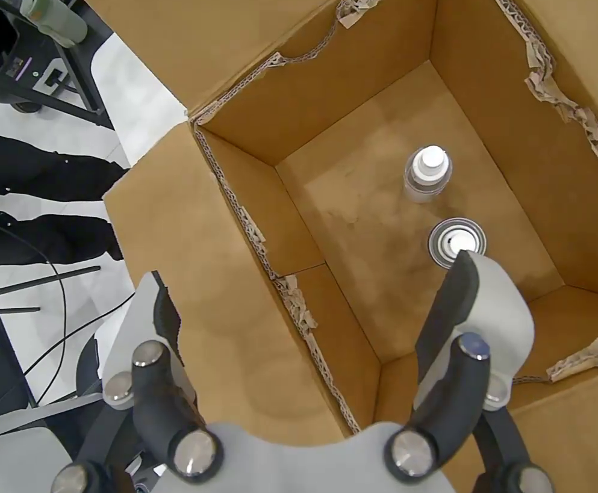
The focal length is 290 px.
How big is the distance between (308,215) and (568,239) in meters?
0.267

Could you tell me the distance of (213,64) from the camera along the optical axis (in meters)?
0.226

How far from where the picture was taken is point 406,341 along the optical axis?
1.105ft

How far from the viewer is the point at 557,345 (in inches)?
7.73

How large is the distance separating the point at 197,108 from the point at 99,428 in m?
0.236

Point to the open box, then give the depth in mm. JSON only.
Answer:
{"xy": [332, 99], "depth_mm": 308}

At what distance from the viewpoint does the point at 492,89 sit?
0.713 ft

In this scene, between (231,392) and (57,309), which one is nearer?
(231,392)

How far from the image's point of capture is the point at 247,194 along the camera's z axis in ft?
0.877

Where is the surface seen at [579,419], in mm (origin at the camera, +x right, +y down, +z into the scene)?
(165, 103, 152)

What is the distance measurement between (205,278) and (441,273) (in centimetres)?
24.9

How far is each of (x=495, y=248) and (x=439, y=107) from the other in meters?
0.170

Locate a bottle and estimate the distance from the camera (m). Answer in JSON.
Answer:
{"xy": [429, 173], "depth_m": 0.217}

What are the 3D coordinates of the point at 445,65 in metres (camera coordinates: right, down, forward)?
(0.150, -0.185, 0.280)

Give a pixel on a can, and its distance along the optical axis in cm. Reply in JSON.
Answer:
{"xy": [457, 241], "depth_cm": 22.6}

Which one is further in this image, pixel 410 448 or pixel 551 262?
pixel 551 262

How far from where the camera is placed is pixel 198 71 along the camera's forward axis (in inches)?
8.99

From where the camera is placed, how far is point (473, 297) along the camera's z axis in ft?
0.257

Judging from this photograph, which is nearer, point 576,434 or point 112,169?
point 576,434

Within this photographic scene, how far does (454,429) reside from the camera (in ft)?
0.198
